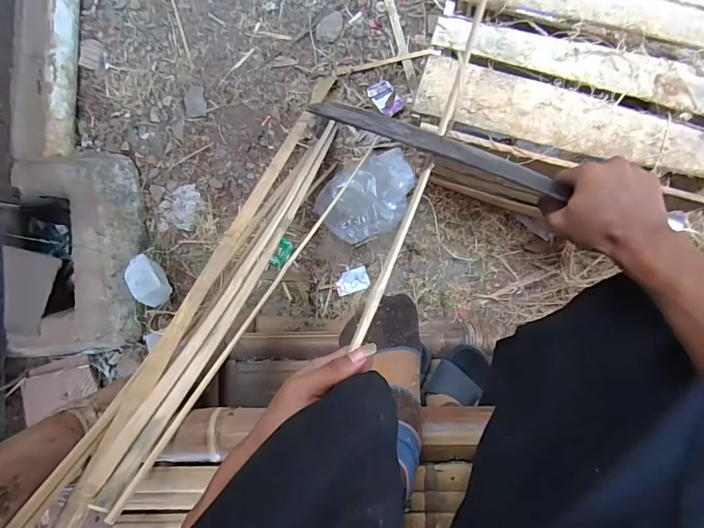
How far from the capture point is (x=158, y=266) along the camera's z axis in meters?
1.191

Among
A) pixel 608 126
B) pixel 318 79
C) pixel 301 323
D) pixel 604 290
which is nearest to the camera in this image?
pixel 604 290

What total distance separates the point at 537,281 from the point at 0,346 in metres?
1.449

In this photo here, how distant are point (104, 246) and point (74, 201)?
14.1cm

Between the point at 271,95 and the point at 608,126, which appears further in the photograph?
the point at 271,95

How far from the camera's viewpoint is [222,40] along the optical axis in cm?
121.2

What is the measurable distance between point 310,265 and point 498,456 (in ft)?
2.710

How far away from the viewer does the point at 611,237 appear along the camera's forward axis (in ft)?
1.237

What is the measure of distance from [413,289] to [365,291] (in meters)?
0.129

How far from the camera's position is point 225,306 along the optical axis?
2.072 feet

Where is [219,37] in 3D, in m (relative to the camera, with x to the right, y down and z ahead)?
(-0.381, -0.649, 1.212)

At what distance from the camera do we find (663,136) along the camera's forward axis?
0.669 m

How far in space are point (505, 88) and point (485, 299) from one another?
569 mm

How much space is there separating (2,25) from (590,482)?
5.187 ft

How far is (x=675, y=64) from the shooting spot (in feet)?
2.213

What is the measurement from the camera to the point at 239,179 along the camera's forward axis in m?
1.201

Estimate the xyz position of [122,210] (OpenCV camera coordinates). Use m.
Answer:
(-0.644, -0.149, 1.191)

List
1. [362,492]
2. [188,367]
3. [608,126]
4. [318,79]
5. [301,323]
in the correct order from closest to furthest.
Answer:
[362,492] → [188,367] → [608,126] → [301,323] → [318,79]

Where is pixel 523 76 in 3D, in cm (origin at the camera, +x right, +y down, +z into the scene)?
(28.8, -31.5, 70.6)

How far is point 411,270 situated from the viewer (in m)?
1.119

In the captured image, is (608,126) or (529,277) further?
(529,277)

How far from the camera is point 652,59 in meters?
0.675

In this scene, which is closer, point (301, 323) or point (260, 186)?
point (260, 186)
